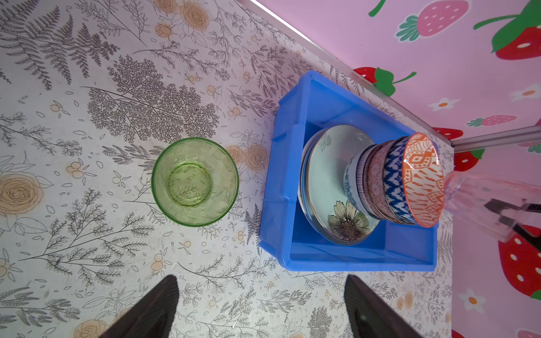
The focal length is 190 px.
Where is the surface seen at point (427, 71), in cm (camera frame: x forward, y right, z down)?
(43.9, 38.2, -23.0)

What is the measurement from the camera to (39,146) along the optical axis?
20.6 centimetres

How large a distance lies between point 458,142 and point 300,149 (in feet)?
2.662

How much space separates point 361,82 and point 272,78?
272mm

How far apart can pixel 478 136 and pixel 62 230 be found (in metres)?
1.070

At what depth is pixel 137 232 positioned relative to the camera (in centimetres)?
24.1

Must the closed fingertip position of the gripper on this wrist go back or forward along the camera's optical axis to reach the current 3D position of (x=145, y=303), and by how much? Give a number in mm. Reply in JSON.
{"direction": "back", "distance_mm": 18}

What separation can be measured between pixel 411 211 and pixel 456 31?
364 millimetres

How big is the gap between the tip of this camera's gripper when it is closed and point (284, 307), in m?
0.287

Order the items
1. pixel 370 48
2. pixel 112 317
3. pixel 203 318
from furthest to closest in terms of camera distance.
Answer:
1. pixel 370 48
2. pixel 203 318
3. pixel 112 317

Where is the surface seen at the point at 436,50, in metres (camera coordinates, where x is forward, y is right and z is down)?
(0.390, 0.359, -0.245)

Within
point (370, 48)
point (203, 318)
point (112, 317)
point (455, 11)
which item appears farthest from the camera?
point (370, 48)

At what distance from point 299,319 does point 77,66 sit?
0.476 m

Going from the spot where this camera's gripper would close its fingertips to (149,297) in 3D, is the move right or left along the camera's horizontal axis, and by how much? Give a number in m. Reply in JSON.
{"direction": "left", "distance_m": 0.047}

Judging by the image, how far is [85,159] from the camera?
0.223 metres

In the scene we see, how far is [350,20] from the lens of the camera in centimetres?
36.3

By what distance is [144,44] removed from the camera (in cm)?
25.7

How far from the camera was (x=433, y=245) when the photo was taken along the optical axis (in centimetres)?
37.5

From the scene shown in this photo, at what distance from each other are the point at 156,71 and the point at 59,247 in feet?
0.752

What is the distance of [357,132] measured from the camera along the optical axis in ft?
1.198

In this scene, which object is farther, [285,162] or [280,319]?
[280,319]

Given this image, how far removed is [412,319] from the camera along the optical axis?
0.496 meters

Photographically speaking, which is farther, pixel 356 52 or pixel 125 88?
pixel 356 52

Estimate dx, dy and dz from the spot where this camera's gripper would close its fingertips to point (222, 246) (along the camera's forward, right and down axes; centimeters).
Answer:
(19.4, -6.0, 4.7)

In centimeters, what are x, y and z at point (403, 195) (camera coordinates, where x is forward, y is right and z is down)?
(22.5, 16.7, 2.1)

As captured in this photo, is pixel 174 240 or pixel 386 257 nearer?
pixel 174 240

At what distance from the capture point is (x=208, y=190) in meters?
0.282
